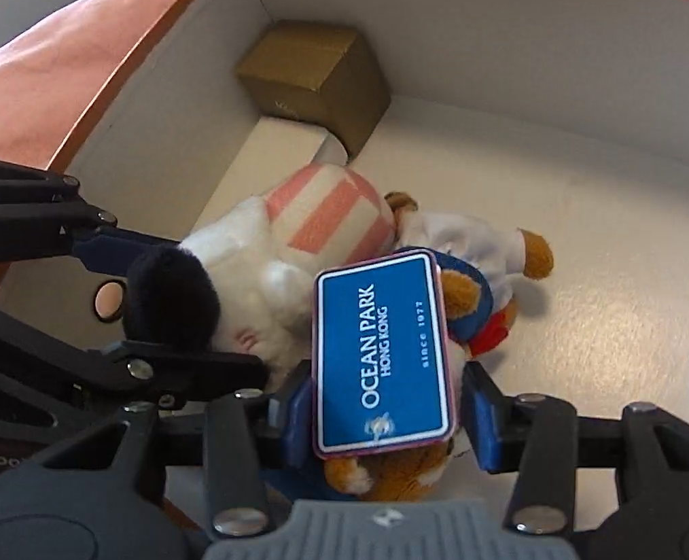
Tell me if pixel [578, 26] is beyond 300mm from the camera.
No
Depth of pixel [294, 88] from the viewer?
Around 238mm.
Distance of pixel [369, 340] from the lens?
Roughly 135mm from the viewpoint.
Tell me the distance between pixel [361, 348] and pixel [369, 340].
Around 3mm.
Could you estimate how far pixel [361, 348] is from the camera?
Estimated at 134mm.
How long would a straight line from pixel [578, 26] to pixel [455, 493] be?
My estimate is 194mm.
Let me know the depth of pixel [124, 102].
212mm.
